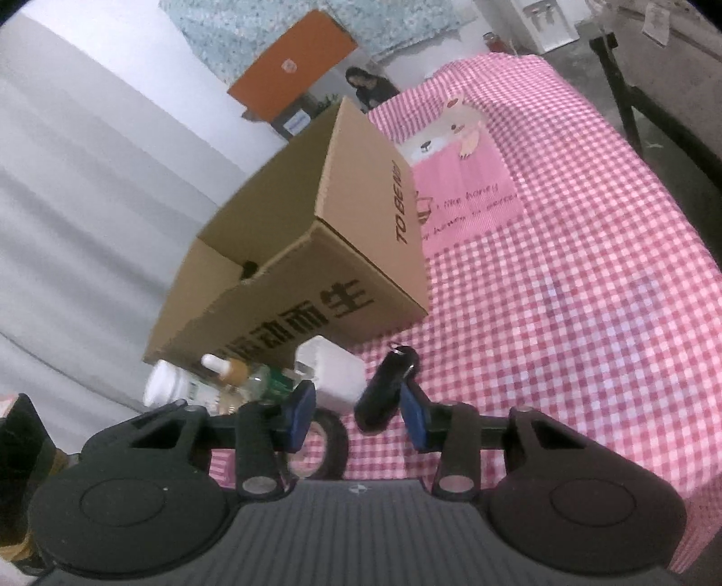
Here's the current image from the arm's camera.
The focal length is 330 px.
camera-to-pixel (423,474) distance ... 17.5 centimetres
pixel (222,36) depth estimate ... 120.0 centimetres
range to pixel (88,301) ... 92.8 centimetres
measured depth of pixel (182,63) ... 119.1 centimetres
pixel (271,52) depth (from camera) ... 82.5 centimetres
depth at pixel (169,82) ... 111.4 centimetres
